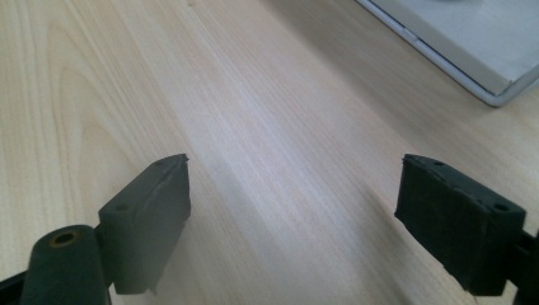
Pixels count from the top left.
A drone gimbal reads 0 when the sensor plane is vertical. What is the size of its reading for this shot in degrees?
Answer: Around 61°.
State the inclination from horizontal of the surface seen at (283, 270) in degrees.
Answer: Around 0°.
